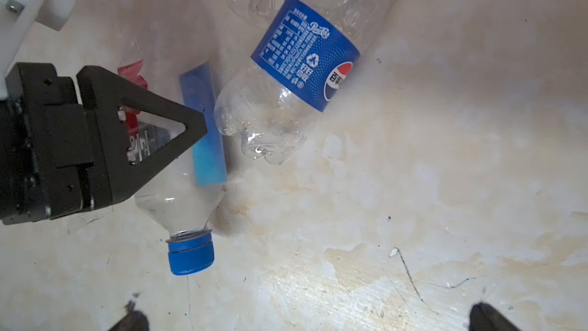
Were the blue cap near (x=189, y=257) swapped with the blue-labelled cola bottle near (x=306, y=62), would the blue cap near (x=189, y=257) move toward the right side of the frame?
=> yes
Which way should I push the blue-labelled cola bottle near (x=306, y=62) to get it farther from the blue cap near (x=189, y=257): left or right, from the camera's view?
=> right
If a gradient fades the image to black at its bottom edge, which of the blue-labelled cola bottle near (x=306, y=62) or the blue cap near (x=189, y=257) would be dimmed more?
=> the blue cap
